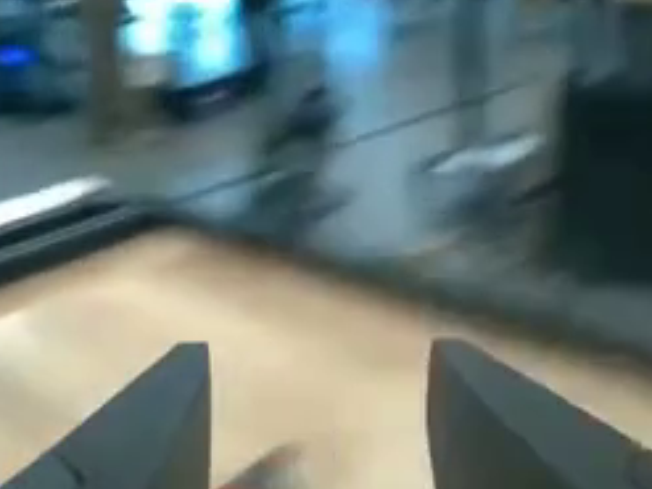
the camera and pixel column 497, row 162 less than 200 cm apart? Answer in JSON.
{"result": false}

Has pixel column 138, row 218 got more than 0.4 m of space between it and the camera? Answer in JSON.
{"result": true}

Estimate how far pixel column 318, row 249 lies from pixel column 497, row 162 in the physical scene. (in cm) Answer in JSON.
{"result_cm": 276.5}

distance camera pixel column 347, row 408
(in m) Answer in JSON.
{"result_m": 0.464}

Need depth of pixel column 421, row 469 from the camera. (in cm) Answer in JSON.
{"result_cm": 41.5}

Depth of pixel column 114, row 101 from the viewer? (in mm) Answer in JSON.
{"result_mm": 4388}

